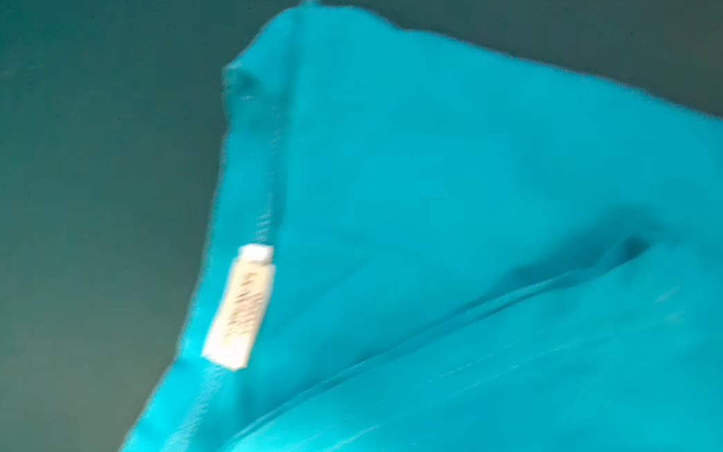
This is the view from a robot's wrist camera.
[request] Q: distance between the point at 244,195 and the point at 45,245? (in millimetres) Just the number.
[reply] 99
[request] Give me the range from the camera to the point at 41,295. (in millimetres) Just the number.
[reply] 183
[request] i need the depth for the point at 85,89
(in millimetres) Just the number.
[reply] 195
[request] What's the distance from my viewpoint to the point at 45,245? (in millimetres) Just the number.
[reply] 186
